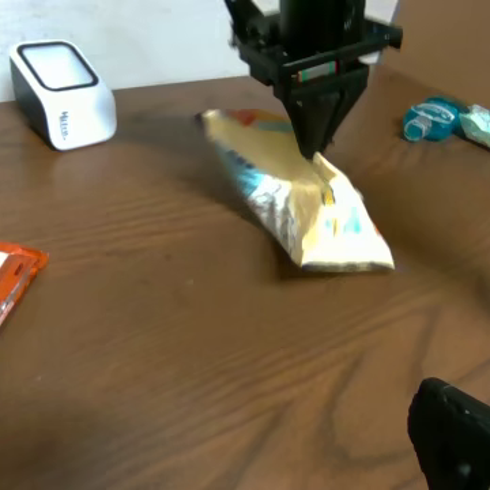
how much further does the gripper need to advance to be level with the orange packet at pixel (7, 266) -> 24.0 centimetres
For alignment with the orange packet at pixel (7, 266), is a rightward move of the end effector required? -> No
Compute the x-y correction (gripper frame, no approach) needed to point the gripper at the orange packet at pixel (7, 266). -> 15.2 centimetres left, 9.9 centimetres down
